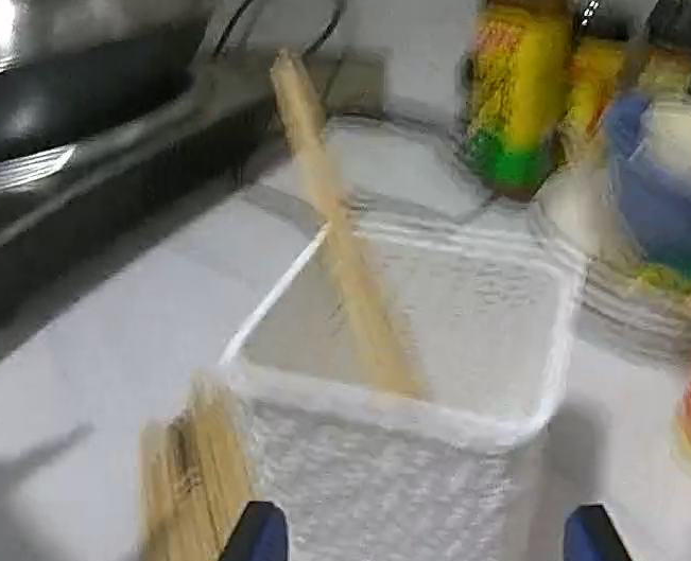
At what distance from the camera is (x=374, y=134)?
667mm

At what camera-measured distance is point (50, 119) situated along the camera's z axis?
0.43 meters

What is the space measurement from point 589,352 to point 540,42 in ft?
0.75

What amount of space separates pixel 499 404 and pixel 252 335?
0.14m

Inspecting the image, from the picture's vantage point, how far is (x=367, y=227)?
26.3 centimetres

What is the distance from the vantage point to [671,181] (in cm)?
30.4

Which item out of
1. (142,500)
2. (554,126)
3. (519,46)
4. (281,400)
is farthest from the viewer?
(554,126)

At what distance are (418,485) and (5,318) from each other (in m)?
0.36

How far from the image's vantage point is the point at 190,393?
0.36m

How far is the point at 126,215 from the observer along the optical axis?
50.1 centimetres

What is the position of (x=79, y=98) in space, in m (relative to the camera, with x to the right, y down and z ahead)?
(-0.194, -0.134, 0.433)

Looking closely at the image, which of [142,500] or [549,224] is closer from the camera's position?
[142,500]

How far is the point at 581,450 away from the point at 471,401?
6.5 centimetres

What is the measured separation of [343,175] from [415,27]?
6.86 inches

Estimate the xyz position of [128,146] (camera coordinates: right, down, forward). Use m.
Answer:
(-0.162, -0.101, 0.463)

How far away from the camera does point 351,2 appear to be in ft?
2.08

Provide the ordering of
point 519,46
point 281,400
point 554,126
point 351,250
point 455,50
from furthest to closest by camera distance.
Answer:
point 455,50 > point 554,126 > point 519,46 > point 351,250 > point 281,400

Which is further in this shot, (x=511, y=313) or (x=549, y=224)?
(x=549, y=224)

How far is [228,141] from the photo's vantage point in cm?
56.9

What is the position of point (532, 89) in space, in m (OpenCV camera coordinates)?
(0.134, -0.144, 0.455)

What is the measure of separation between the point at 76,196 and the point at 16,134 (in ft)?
0.26

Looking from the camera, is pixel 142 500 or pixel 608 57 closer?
pixel 142 500

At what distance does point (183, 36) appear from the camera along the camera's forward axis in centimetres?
47.8
